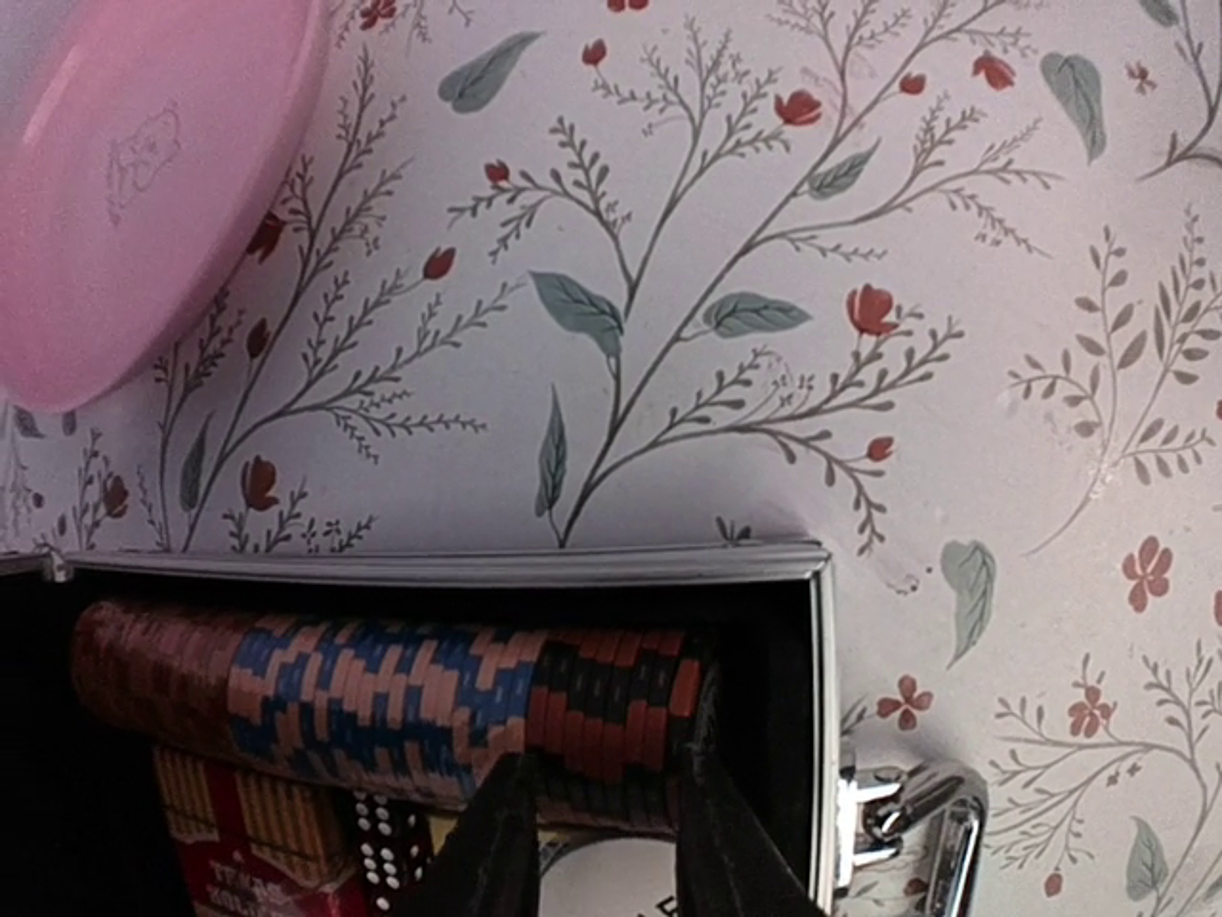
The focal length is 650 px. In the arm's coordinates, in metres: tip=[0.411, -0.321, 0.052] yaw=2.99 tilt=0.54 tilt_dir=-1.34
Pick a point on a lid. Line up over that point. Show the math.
Lid: at (155, 132)
Spot straight below the gripper: (611, 770)
Offset right in the picture ≈ -0.178 m
Offset up in the picture ≈ 0.173 m
Picture right, in the arm's axes = (cos(yaw), sin(yaw)) = (cos(2.99), sin(2.99)) = (-0.989, 0.151)
Picture up, in the arm's axes = (-sin(yaw), cos(yaw)) = (-0.151, -0.989)
Move = offset right × picture right + offset up × picture up = -0.178 × (-0.989, 0.151) + 0.173 × (-0.151, -0.989) = (0.150, -0.198) m
New position = tip + move = (0.411, -0.321) + (0.150, -0.198) = (0.561, -0.519) m
Distance to move = √(0.150² + (-0.198)²) = 0.248 m
Lined up before the move (within 0.02 m)? 0.248 ≥ 0.02, so no
